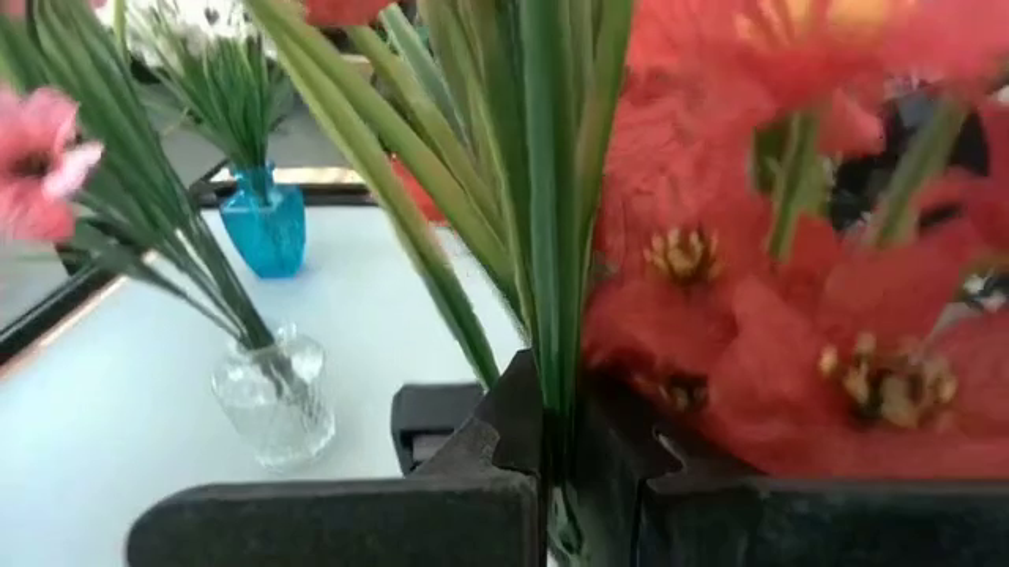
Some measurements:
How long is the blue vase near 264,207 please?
12.7 centimetres
